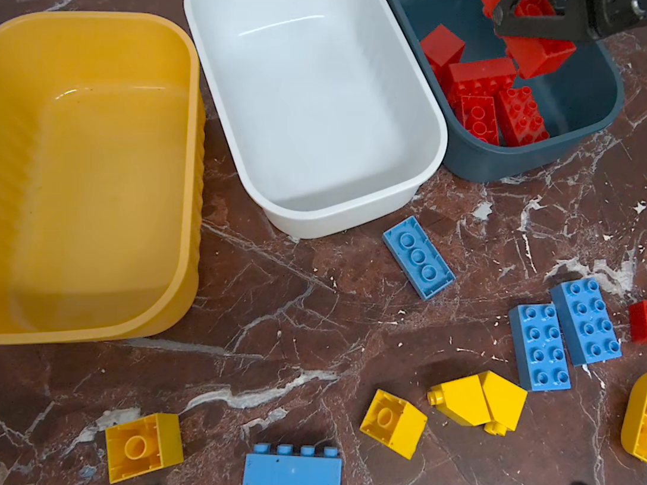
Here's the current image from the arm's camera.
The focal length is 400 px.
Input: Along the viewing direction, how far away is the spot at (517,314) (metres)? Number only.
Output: 0.31
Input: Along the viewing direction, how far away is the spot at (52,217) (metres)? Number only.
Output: 0.36
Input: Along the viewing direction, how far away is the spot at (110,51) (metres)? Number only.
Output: 0.37
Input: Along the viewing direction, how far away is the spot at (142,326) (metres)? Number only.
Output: 0.28
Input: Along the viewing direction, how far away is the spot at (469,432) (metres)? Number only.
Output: 0.29
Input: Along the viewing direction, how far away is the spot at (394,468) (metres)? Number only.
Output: 0.28
